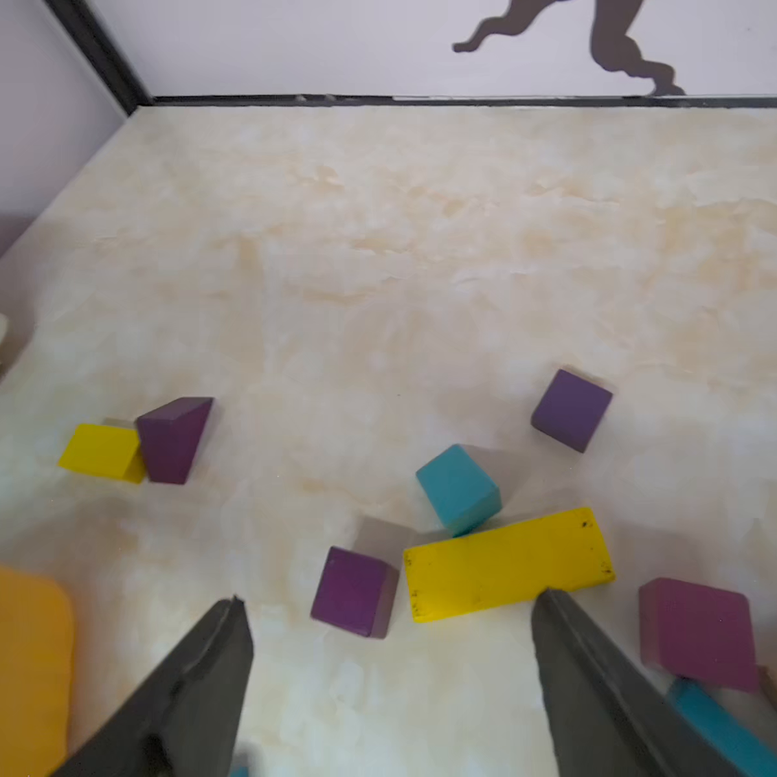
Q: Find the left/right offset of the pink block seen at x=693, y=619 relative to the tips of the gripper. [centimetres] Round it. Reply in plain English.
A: Measured left/right from the fingertips, the pink block seen at x=693, y=619 sits 11 cm to the right.
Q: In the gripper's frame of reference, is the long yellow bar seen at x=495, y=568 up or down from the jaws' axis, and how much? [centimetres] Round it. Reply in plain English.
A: The up/down offset of the long yellow bar seen at x=495, y=568 from the tool axis, in the end effector's frame, is 7 cm down.
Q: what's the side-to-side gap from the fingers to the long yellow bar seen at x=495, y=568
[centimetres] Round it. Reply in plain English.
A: Seen from the wrist camera, the long yellow bar seen at x=495, y=568 is offset from the fingertips by 5 cm to the right.
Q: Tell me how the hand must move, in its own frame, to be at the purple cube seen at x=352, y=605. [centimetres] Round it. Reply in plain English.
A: In the gripper frame, the offset from the fingertips to the purple cube seen at x=352, y=605 is 2 cm to the left, 8 cm down and 7 cm forward.
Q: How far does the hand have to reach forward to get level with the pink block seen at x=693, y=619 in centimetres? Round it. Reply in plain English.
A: The approach depth from the fingertips to the pink block seen at x=693, y=619 is about 4 cm.
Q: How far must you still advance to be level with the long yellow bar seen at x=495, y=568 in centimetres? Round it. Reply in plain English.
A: The forward distance from the fingertips along the approach axis to the long yellow bar seen at x=495, y=568 is 8 cm.
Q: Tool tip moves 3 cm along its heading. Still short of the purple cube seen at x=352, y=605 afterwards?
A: Yes.
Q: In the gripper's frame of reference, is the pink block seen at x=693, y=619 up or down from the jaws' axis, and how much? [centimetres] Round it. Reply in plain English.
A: The TCP, moving up or down in the tool frame to center on the pink block seen at x=693, y=619, needs to go 6 cm down.
